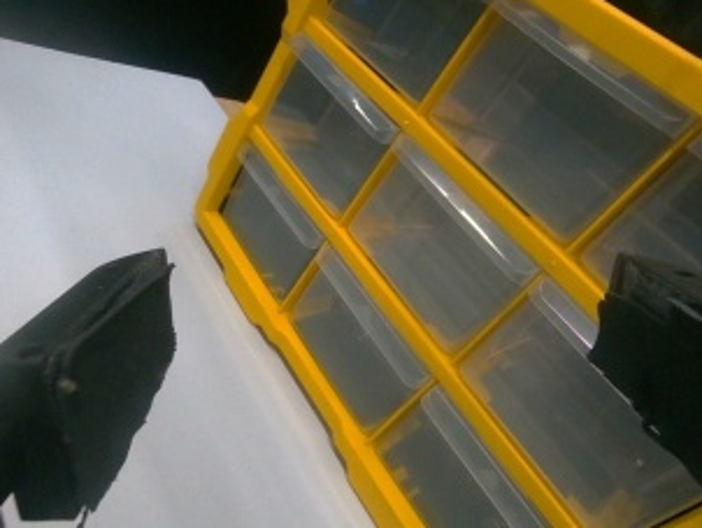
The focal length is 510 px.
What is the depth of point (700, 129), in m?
0.213
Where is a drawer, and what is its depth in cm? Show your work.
Location: (449, 259)
Edge pixels: (376, 191), (496, 311)
Size in the image = √((496 - 376)² + (311 - 191)²) = 170 px
Actual size ≈ 10.9 cm
Distance from the camera = focal length · actual size / size in the image = 510 · 10.9 / 170 = 32.7 cm
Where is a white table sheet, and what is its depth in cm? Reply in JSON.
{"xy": [24, 150], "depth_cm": 42.9}
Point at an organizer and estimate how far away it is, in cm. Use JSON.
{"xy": [493, 138], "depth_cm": 28.2}
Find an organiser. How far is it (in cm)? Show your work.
Location: (366, 359)
Edge pixels: (310, 286), (399, 405)
Size in the image = √((399 - 310)² + (405 - 286)²) = 149 px
Actual size ≈ 10.9 cm
Distance from the camera = focal length · actual size / size in the image = 510 · 10.9 / 149 = 37.3 cm
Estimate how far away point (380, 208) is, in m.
0.336
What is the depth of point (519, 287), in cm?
27.2
